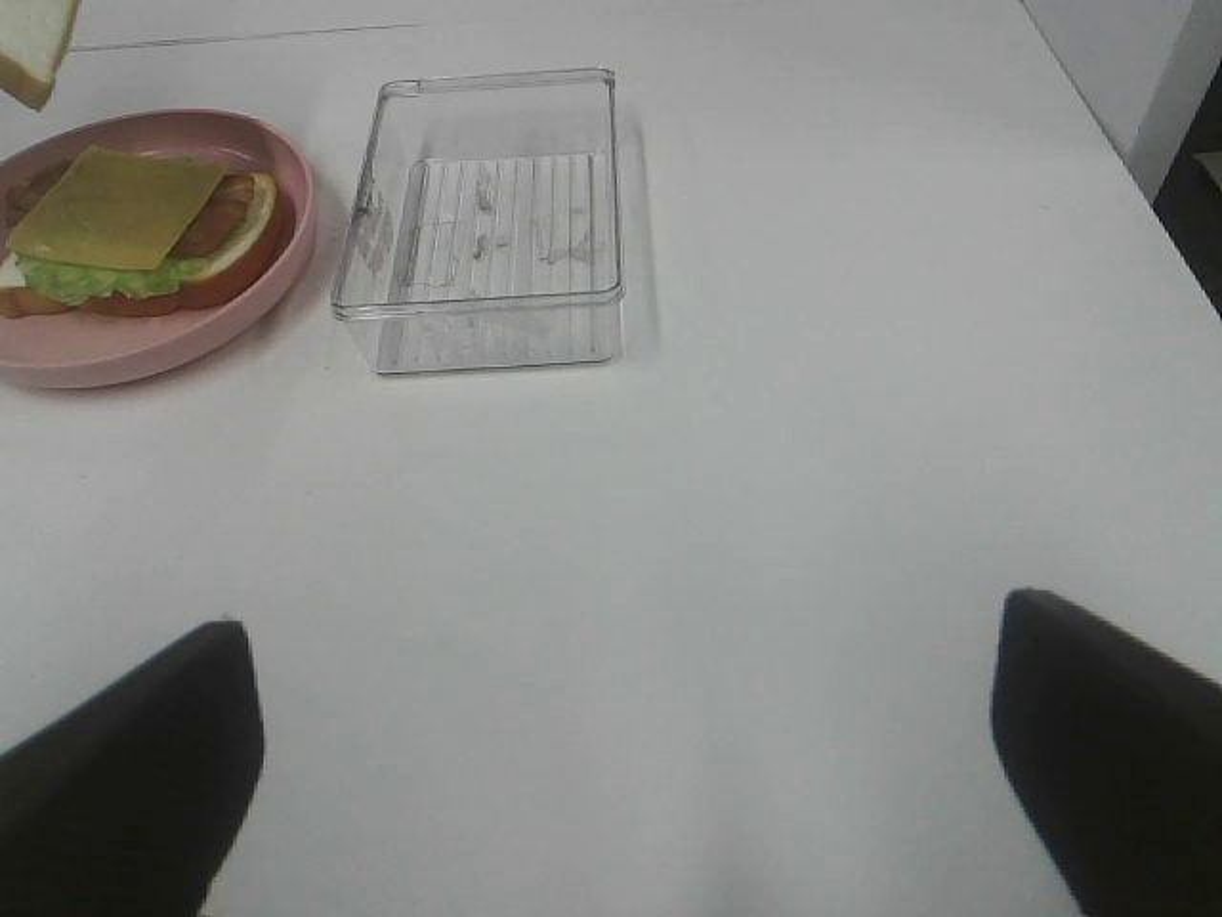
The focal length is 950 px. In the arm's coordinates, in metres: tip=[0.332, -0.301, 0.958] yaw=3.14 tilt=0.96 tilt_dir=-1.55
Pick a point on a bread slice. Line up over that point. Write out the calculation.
Bread slice: pixel (35, 27)
Spot straight below the gripper: below the image
Error right in the image ≈ -0.246 m
Error up in the image ≈ 0.334 m
Image right, in the arm's axes = (cos(yaw), sin(yaw)) = (cos(3.14), sin(3.14)) = (-1.000, 0.002)
Image up, in the arm's axes = (-sin(yaw), cos(yaw)) = (-0.002, -1.000)
Move = error right · image right + error up · image up = -0.246 · (-1.000, 0.002) + 0.334 · (-0.002, -1.000) = (0.245, -0.334) m
New position = tip + move = (0.332, -0.301) + (0.245, -0.334) = (0.577, -0.635) m
Distance to move = √(0.245² + (-0.334)²) = 0.414 m
Lined up before moving (within 0.02 m)? 0.414 ≥ 0.02, so no
